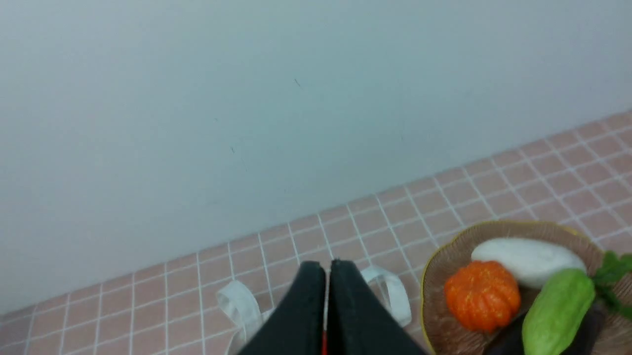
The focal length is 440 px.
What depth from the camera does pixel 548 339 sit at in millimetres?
438

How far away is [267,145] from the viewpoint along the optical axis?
1.806 ft

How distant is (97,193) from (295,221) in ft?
0.88

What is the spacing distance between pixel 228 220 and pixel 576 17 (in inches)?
20.37

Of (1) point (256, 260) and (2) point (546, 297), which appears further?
(1) point (256, 260)

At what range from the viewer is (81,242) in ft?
1.92

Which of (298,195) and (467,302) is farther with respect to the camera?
(298,195)

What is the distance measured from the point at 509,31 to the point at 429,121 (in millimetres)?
145

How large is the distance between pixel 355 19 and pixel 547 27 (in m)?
0.26

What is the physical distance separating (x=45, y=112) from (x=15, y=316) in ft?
1.19

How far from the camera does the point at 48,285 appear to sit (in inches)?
24.64

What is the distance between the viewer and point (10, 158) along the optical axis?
46.8cm

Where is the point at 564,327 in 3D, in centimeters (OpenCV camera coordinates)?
(24.3, 14.3, 44.2)

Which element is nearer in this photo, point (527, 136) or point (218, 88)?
point (218, 88)

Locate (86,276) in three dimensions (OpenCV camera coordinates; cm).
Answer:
(-32.7, 13.3, 63.4)

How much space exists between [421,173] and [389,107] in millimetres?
159

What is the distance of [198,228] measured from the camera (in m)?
0.63

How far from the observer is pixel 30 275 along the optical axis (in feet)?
1.98

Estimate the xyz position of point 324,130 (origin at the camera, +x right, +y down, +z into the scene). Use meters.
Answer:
(0.008, -0.066, 0.560)

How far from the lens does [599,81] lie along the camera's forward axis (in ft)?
2.15

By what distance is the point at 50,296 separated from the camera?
0.64 m
